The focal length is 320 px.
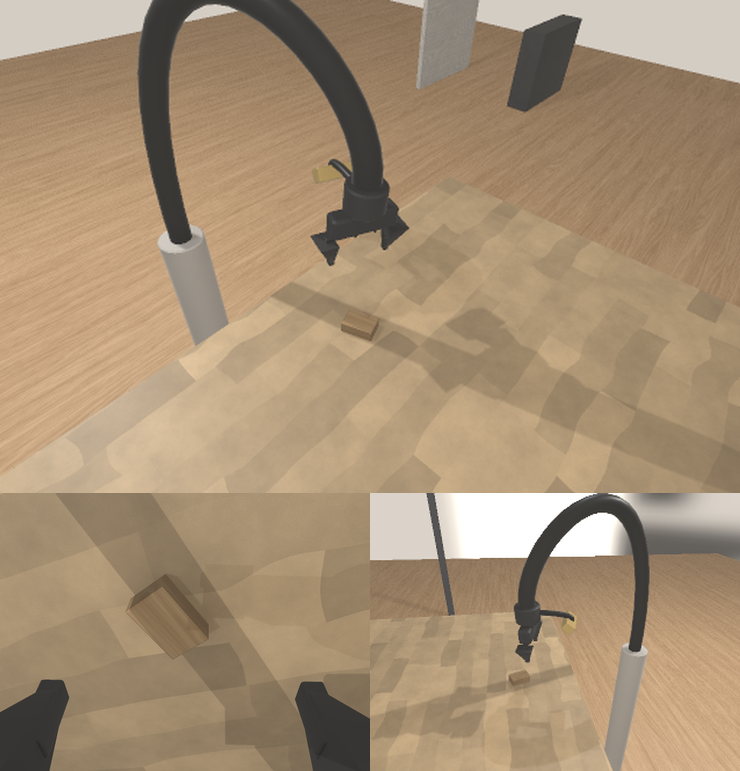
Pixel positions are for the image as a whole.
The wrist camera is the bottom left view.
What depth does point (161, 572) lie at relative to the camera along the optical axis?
0.233 m

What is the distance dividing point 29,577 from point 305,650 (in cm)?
22.8

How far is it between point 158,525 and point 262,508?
0.068m

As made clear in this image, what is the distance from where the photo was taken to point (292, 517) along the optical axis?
205mm

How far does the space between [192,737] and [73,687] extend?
0.135m

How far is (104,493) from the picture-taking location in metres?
0.204

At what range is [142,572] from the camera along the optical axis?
235mm

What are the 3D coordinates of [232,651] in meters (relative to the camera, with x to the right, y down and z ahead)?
(0.041, 0.017, 0.273)

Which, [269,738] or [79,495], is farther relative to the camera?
[269,738]

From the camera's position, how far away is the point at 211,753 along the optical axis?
0.361m

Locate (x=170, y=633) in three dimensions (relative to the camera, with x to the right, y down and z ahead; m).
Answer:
(-0.011, 0.001, 0.238)

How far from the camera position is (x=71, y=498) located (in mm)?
207

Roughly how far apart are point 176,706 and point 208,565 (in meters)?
0.154

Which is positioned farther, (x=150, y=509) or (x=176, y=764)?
(x=176, y=764)

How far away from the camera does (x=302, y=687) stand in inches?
4.67

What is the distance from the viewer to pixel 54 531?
0.726 ft

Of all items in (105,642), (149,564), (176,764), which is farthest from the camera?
(176,764)
